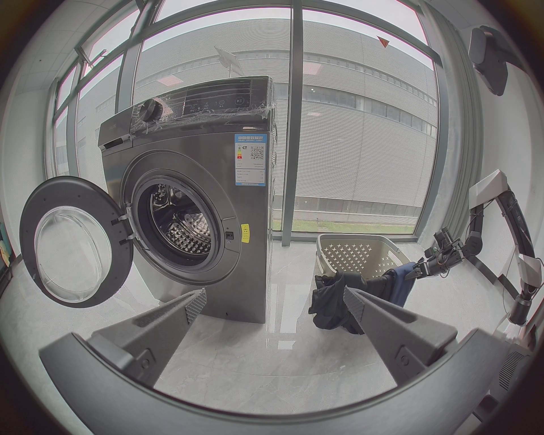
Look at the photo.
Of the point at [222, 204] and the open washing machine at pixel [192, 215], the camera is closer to the point at [222, 204].
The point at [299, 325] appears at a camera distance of 55.8 cm.
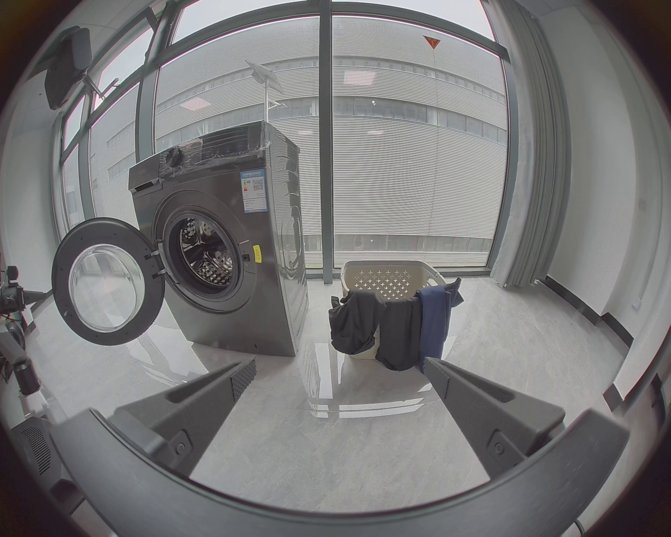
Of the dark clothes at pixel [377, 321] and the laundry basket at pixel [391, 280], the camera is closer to the dark clothes.
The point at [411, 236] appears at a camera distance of 129.5 cm.
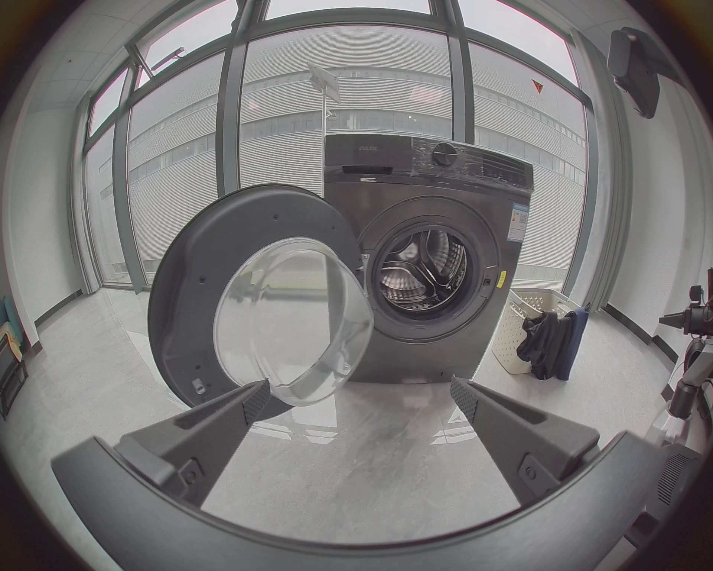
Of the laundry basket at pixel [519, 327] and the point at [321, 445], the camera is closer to the point at [321, 445].
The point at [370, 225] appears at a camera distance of 48.0 cm.
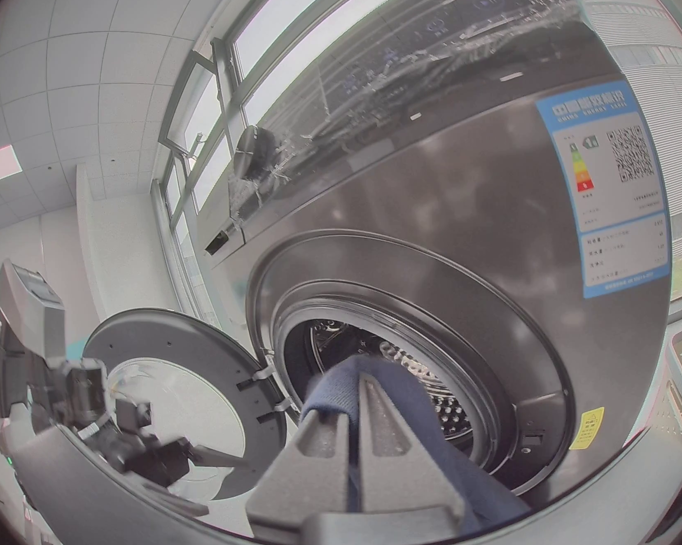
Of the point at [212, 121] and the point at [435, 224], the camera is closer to the point at [435, 224].
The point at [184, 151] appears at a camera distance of 209.0 cm.
